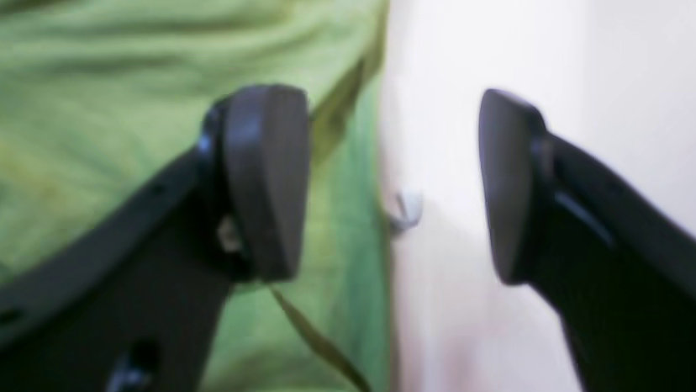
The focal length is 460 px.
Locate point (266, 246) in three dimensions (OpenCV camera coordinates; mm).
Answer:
(-15, 9, 89)

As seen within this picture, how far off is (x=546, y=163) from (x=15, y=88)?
0.549ft

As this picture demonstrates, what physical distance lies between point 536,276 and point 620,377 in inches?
0.98

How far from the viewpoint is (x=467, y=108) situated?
0.539 ft

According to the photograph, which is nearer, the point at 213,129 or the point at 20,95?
the point at 213,129

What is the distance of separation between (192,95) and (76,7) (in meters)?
0.047

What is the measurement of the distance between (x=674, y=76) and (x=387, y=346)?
0.150 m

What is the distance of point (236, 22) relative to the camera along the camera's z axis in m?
0.159

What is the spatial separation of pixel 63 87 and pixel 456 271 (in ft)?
0.487

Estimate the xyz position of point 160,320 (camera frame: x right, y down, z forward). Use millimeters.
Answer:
(-29, 19, 76)

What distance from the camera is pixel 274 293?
165 millimetres

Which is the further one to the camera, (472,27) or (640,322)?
(472,27)

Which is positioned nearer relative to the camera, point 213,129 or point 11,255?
point 213,129

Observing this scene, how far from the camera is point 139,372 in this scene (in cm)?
7.2

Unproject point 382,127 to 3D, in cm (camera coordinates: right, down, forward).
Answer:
(1.3, -2.5, 16.4)

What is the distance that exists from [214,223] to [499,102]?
2.40 inches

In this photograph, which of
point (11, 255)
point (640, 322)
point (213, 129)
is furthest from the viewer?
point (11, 255)

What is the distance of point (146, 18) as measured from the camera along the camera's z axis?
0.520 feet

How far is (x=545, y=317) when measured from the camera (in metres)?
0.170

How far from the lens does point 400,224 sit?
0.166m

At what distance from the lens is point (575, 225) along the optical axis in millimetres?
74

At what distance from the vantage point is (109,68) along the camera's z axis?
0.524ft

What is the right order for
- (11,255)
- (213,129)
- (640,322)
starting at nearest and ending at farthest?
(640,322), (213,129), (11,255)
